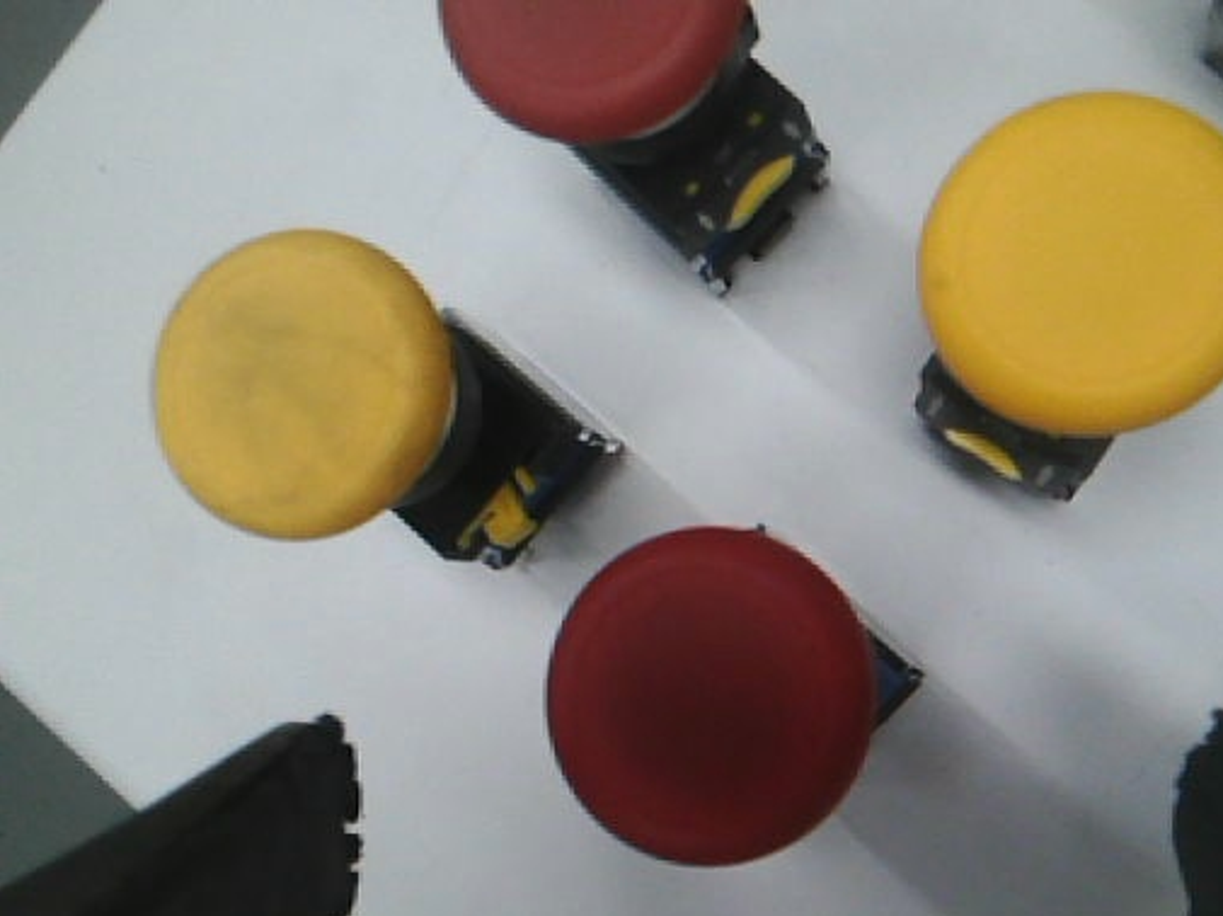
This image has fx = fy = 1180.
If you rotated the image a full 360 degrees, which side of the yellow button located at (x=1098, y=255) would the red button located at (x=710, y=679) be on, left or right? left
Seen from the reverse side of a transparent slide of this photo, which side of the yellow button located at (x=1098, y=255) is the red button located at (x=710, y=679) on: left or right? right
